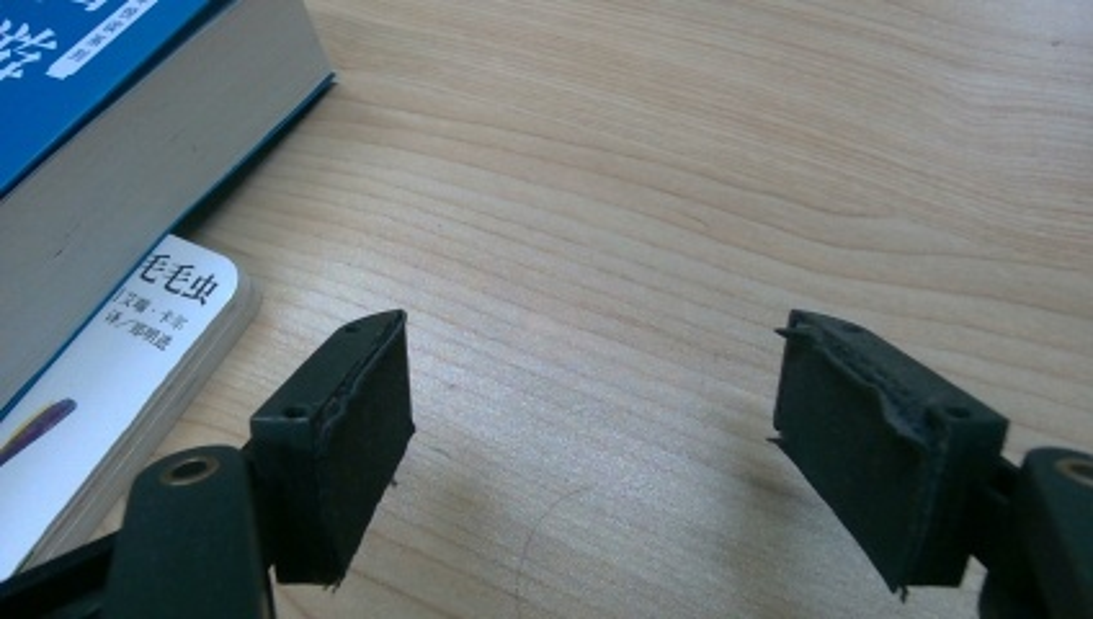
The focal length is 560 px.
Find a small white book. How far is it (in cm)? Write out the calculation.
Pixel: (88, 421)
Edge pixels: (50, 367), (153, 450)
Apparent size = √((153 − 50)² + (450 − 367)²) = 132 px
Actual size ≈ 3.0 cm
Distance from the camera = focal length × actual size / apparent size = 560 × 3.0 / 132 = 12.7 cm
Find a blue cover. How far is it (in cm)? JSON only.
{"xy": [81, 45], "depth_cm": 12.6}
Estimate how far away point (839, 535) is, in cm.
10.6
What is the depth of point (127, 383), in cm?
12.3
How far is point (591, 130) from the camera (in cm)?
16.0
